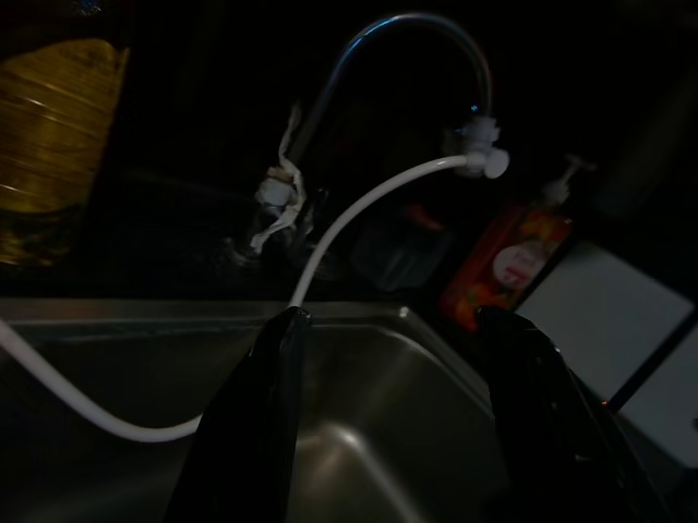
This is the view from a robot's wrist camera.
> 13 inches — is point (324, 388) closer than that to the camera? Write 1 for yes and 0 for no.
0
> How far is point (317, 437) from where the picture was taken? Give it in inches. Digits only.
23
> Which is nearer to us in this shot, point (28, 349) or point (323, 502)?
point (28, 349)
> So is point (347, 453) further from the camera than 10 inches, would you say? Write 1 for yes and 0 for no.
1
> What's the distance from my viewpoint to point (328, 361)? Give it in inches. Digits only.
21
> i need the depth for point (385, 450)
Give it in inches. Digits only.
23
> how far between point (385, 450) and point (317, 437)
Give it in inches. Digits only.
4
